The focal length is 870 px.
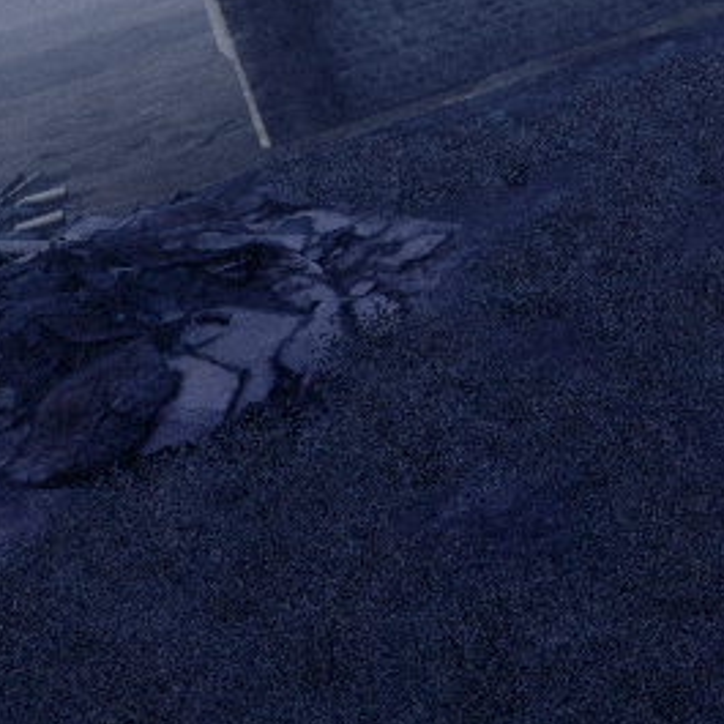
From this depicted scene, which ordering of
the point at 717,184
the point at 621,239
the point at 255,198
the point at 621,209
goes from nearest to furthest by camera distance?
the point at 621,239
the point at 621,209
the point at 717,184
the point at 255,198

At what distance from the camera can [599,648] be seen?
12.3 feet

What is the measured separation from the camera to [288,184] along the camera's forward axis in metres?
12.2

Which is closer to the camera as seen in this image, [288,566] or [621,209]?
[288,566]

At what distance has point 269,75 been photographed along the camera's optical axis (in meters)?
14.3

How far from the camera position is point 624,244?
23.1 ft

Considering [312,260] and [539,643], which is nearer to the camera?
[539,643]

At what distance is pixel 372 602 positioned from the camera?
14.6 ft

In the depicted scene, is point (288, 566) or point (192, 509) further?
point (192, 509)

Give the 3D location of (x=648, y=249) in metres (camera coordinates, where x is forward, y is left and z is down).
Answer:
(6.80, -2.35, -0.91)

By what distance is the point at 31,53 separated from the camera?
41.7 m

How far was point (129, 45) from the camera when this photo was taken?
1353 inches

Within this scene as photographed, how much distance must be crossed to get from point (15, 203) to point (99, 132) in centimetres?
452

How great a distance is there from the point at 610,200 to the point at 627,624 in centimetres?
506

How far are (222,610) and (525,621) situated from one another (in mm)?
1719

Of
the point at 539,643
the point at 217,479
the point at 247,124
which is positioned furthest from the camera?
the point at 247,124

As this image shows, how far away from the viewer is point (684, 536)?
425 centimetres

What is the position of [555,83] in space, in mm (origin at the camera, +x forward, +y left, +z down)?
(13425, -3120, -4390)

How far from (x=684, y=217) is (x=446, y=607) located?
549 cm

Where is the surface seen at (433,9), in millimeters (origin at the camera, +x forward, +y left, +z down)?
(14635, -1288, -5909)

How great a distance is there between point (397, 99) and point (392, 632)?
12510 millimetres

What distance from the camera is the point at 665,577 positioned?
3.99 metres

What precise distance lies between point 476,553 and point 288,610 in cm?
116
